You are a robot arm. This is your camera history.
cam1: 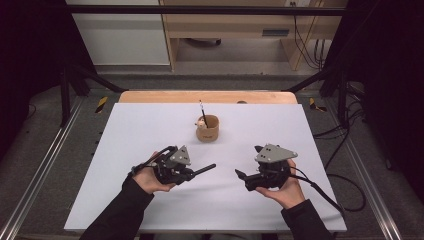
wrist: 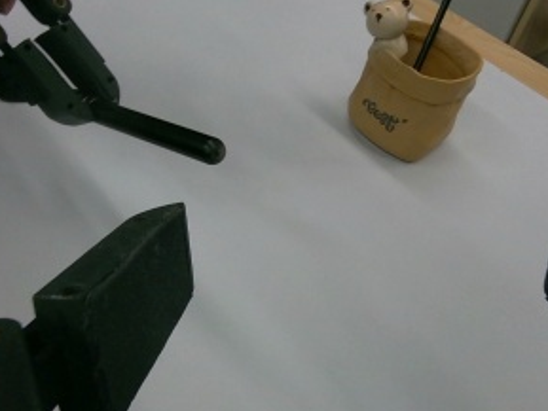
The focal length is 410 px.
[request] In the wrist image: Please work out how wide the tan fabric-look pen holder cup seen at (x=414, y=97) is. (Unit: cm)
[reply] 7.4cm.
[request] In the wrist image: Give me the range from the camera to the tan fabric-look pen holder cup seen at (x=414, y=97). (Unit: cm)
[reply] 27.4cm.
